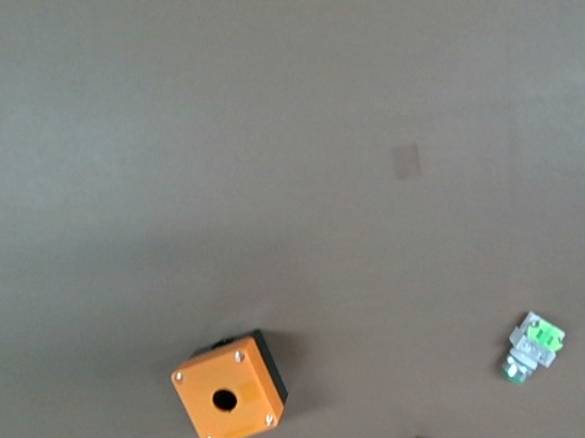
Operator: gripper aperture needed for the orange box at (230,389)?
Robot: 8.5 centimetres
